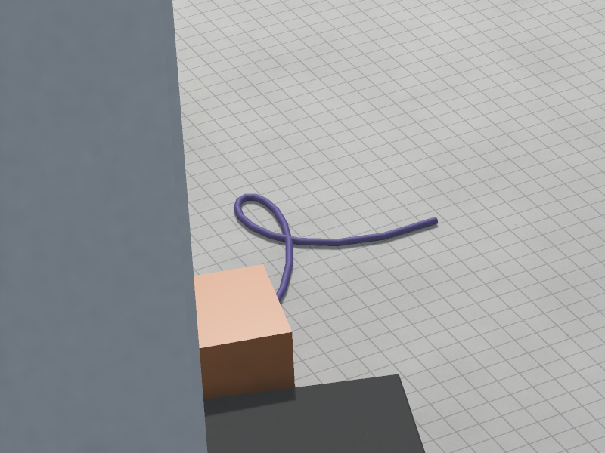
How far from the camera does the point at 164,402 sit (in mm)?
555

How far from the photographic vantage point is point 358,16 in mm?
1126

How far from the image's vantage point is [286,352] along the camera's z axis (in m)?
0.84

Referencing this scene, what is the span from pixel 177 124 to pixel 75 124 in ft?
0.08

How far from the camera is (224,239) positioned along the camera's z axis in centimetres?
96.7

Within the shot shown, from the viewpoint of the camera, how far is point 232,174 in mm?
1010

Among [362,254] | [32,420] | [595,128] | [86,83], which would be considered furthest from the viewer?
[595,128]

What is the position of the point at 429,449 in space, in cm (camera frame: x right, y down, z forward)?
(4.6, 8.0, 84.7)

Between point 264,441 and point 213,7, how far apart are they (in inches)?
14.75

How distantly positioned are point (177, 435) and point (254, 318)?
28.1cm

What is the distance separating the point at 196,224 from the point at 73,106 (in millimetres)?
473

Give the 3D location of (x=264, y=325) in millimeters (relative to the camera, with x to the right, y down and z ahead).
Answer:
(-14, 35, 837)

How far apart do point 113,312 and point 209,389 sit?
11.95 inches

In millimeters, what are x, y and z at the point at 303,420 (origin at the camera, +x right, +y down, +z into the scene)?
(0, 67, 820)

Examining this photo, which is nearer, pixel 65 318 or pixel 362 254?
pixel 65 318

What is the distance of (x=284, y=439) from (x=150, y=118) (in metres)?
0.31

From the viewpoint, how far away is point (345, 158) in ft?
3.34

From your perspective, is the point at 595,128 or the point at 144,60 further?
the point at 595,128

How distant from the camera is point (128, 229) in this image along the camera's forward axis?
1.728 ft

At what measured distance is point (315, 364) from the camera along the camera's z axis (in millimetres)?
892

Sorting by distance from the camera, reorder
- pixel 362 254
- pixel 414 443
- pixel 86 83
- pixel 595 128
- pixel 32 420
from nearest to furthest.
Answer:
pixel 86 83
pixel 32 420
pixel 414 443
pixel 362 254
pixel 595 128

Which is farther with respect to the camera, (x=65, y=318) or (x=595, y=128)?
(x=595, y=128)

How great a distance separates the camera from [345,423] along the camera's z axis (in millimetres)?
818
